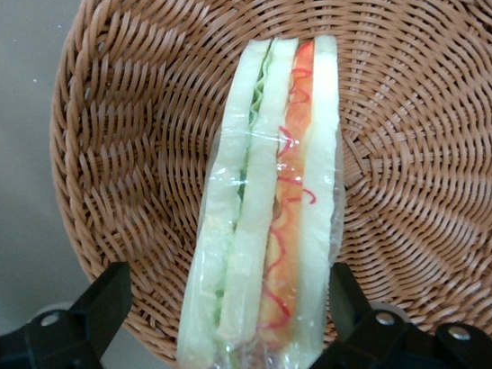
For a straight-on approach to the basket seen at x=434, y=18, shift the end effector 4.2 inches to the right and 4.8 inches up.
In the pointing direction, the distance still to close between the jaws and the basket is 1.7 inches.
